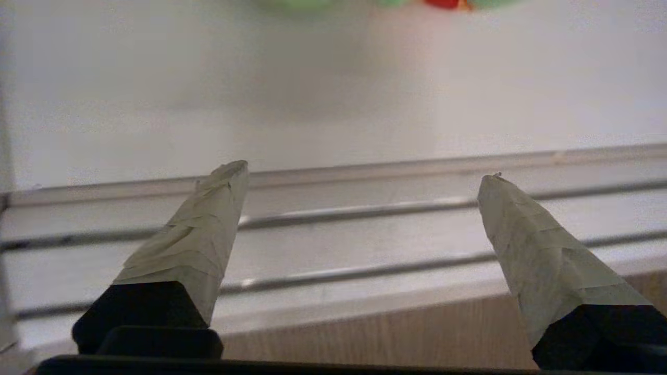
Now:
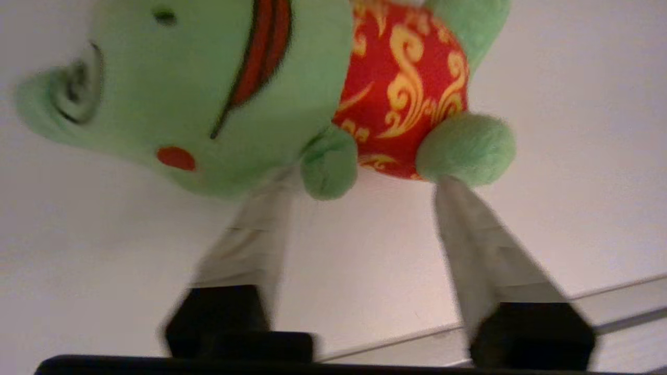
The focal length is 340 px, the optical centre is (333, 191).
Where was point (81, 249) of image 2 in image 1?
[160, 28]
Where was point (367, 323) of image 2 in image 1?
[400, 130]
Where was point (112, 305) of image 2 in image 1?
[185, 81]
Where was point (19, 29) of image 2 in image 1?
out of view
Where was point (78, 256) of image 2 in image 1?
[158, 34]
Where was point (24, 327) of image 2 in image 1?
[118, 89]
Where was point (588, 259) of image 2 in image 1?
[612, 106]
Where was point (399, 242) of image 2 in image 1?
[435, 60]
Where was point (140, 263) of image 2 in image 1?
[209, 47]
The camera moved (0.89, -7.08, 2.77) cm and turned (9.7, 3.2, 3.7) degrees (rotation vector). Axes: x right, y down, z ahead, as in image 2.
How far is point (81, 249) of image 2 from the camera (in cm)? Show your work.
In image 1: (160, 28)
Lens distortion: small
Without the rotation = (160, 28) rotated by (-9.7, -3.2, -3.7) degrees = (139, 102)
Parallax in y = 102 − 249 = -147 px
Pixels from centre = 102 − 191 = -89 px
Depth = (focal length × move down − pixels from centre × move ahead) / parallax = (340 × (-7.08) − (-89) × 2.77) / (-147) = (-2407.2 − (-246.53)) / (-147) = -2160.67 / (-147) = 14.7 cm
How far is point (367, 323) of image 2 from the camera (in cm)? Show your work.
In image 1: (400, 130)
Lens distortion: small
Without the rotation = (400, 130) rotated by (-9.7, -3.2, -3.7) degrees = (377, 185)
Parallax in y = 185 − 323 = -138 px
Pixels from centre = 185 − 191 = -6 px
Depth = (focal length × move down − pixels from centre × move ahead) / parallax = (340 × (-7.08) − (-6) × 2.77) / (-138) = (-2407.2 − (-16.62)) / (-138) = -2390.58 / (-138) = 17.3 cm
